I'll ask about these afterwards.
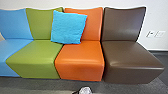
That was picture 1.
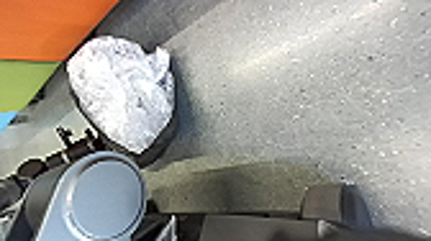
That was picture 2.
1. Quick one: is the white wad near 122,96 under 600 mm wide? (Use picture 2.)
yes
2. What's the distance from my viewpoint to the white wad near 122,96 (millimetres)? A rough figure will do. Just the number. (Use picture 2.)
508
